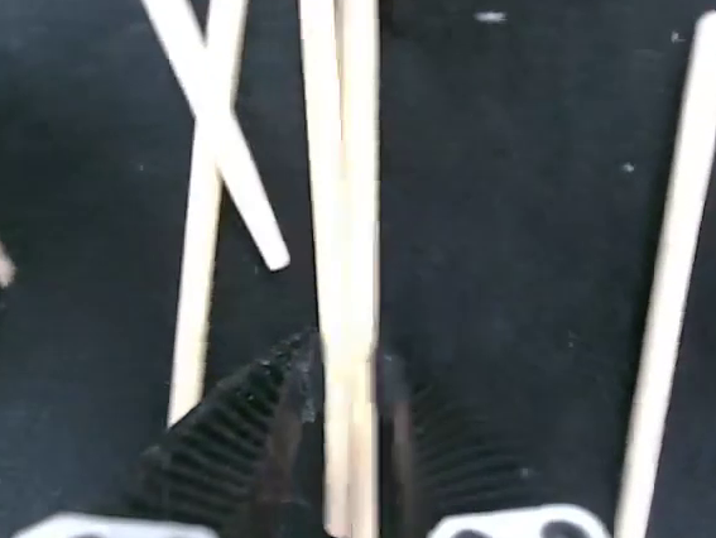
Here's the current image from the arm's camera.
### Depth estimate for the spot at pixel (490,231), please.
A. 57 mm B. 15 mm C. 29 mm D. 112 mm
D

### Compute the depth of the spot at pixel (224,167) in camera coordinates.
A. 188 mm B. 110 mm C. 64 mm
B

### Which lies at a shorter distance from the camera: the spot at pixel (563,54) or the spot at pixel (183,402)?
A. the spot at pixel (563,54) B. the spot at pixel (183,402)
A

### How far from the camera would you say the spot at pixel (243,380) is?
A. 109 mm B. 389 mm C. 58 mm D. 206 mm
A

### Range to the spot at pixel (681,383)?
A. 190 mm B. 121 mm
B

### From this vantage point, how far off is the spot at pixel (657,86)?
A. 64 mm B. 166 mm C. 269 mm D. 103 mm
D

